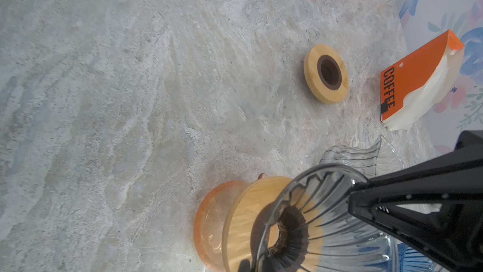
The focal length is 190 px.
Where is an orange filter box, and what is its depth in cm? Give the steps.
Location: (406, 76)
Edges: (406, 56), (435, 102)
Apparent span = √((435 - 406)² + (102 - 56)²) = 54 px
Actual span ≈ 11.2 cm
Depth = focal length × actual span / apparent span = 190 × 11.2 / 54 = 39.4 cm
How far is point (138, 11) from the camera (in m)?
0.228
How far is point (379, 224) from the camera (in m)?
0.125
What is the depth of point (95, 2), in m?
0.208
